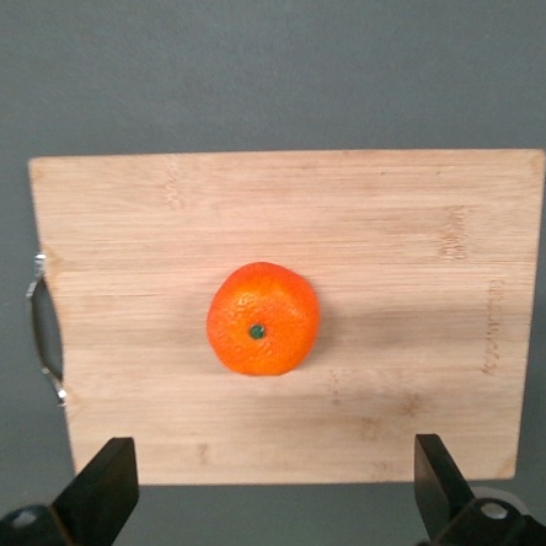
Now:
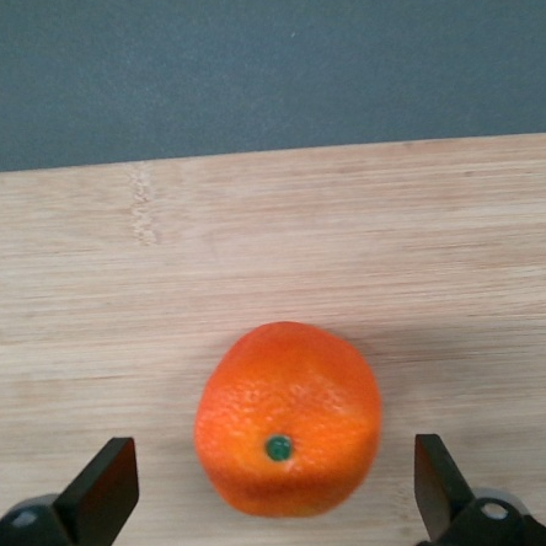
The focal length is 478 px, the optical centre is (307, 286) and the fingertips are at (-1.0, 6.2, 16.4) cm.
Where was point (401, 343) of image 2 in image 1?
[337, 280]
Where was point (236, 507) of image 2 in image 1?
[229, 368]
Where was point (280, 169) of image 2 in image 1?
[264, 164]
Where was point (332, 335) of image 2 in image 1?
[292, 272]
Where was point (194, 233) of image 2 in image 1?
[206, 202]
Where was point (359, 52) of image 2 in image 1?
[318, 87]
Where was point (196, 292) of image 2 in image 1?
[205, 241]
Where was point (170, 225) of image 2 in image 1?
[190, 197]
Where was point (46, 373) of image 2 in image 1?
[103, 291]
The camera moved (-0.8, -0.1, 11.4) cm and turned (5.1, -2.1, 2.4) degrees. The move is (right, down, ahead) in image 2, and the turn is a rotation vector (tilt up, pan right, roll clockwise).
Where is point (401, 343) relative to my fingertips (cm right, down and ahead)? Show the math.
Match in image 1: (337, 280)
Lens distortion: small
Without the rotation = (337, 280) rotated by (-5.1, 2.1, -2.4) degrees = (355, 321)
Disparity in x = 355 - 401 = -46 px
Pixels from centre = 355 - 307 = 48 px
Depth = (focal length · move right - pixels from centre · move ahead) / disparity = (478 · (-0.8) - 48 · 11.4) / (-46) = (-382.4 - 547.2) / (-46) = -929.6 / (-46) = 20.2 cm
Right of the camera = (x - centre x) · depth / focal length = (401 - 307) · 20.2 / 478 = 4.0 cm
Down from the camera = (y - centre y) · depth / focal length = (343 - 286) · 20.2 / 478 = 2.4 cm
Offset = (right, down, depth) - fingertips = (4.0, 2.4, 20.2) - (-1.0, 6.2, 16.4) = (5.0, -3.8, 3.8) cm
Would closing now pinch that exact spot? no
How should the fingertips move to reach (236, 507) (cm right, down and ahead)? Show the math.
Match in image 1: (229, 368)
Lens distortion: small
Without the rotation = (229, 368) rotated by (-5.1, 2.1, -2.4) degrees = (250, 415)
Disparity in y = 415 - 507 = -92 px
Pixels from centre = 415 - 286 = 129 px
Depth = (focal length · move down - pixels from centre · move ahead) / disparity = (478 · (-0.1) - 129 · 11.4) / (-92) = (-47.8 - 1470.6) / (-92) = -1518.4 / (-92) = 16.5 cm
Right of the camera = (x - centre x) · depth / focal length = (236 - 307) · 16.5 / 478 = -2.5 cm
Down from the camera = (y - centre y) · depth / focal length = (507 - 286) · 16.5 / 478 = 7.6 cm
Offset = (right, down, depth) - fingertips = (-2.5, 7.6, 16.5) - (-1.0, 6.2, 16.4) = (-1.5, 1.4, 0.1) cm
Would closing now pinch that exact spot? maybe
